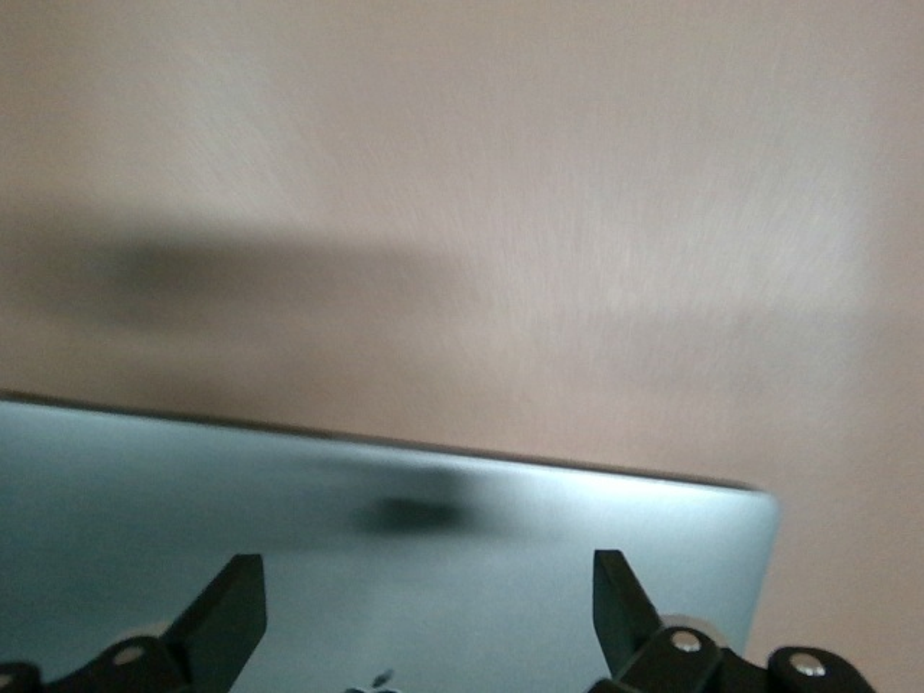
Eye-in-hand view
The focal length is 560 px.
Operator: Vertically, in the tool's frame, how far is it from the tool tip's line to the laptop near column 428, row 569? No need to be exact.
Robot: 27 mm down
Operator: How far does the hand have to reach forward to get level with the laptop near column 428, row 569? No need to be exact.
Robot: approx. 52 mm
Operator: How big is the sideways gap from the hand to the laptop near column 428, row 569, and which way? No need to be exact.
Robot: 5 mm left
